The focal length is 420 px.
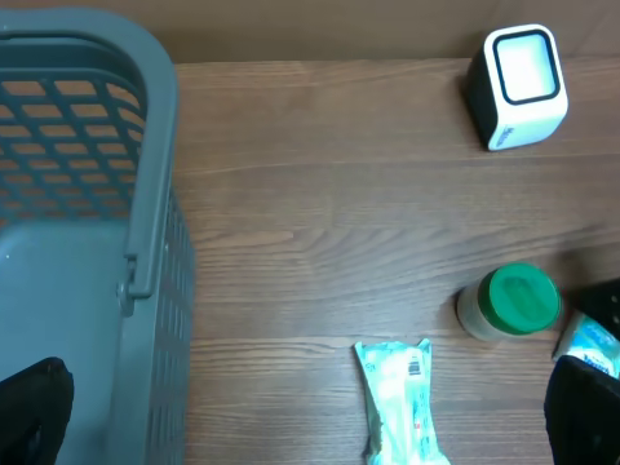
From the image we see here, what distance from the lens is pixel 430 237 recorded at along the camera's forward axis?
1.642 ft

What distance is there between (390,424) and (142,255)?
0.31 m

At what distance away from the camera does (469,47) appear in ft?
1.91

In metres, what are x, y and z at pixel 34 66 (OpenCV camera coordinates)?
(-0.176, -0.106, 0.260)

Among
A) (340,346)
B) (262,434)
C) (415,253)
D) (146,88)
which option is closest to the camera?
(146,88)

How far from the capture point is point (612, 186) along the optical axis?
1.747 ft

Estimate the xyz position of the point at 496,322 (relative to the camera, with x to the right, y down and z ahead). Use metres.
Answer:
(0.173, 0.083, 0.393)

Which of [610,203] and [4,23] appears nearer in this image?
[4,23]

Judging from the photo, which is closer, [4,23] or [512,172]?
[4,23]

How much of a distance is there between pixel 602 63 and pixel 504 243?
32.4 cm

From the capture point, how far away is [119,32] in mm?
239

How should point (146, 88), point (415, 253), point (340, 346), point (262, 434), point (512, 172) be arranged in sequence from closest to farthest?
1. point (146, 88)
2. point (262, 434)
3. point (340, 346)
4. point (415, 253)
5. point (512, 172)

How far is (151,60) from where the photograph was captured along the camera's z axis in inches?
9.23

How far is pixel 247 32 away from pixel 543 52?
36.4 cm

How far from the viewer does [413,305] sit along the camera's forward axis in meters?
0.47

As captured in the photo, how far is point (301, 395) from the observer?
0.43 m

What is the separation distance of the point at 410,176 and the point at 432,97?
12.6 centimetres

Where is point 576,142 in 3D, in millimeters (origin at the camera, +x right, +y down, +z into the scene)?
(346, -117, 553)

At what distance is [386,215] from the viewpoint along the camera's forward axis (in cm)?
50.8

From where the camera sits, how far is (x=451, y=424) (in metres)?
0.43

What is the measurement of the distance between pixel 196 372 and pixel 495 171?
429mm

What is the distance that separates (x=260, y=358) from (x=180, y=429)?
4.18 inches
